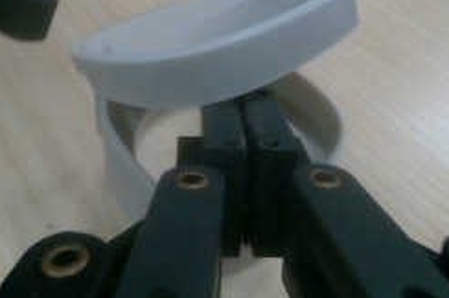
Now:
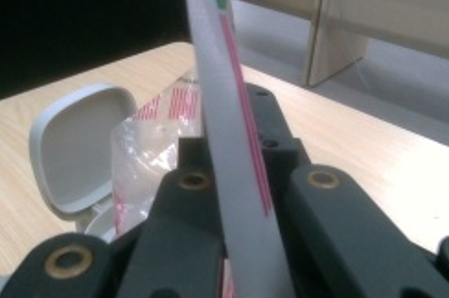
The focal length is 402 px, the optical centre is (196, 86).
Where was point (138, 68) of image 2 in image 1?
out of view
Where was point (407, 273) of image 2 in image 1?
on the gripper
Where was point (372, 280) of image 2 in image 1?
on the gripper
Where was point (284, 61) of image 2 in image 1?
out of view
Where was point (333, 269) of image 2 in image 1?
on the gripper
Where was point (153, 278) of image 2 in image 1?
on the gripper
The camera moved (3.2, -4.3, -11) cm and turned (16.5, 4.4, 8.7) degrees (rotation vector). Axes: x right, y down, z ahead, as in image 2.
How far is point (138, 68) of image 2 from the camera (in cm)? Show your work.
In image 1: out of view, so can't triangulate
Depth ≈ 67.4 cm
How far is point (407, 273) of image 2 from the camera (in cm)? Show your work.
In image 1: it moves with the camera, so can't triangulate
Depth ≈ 5.1 cm
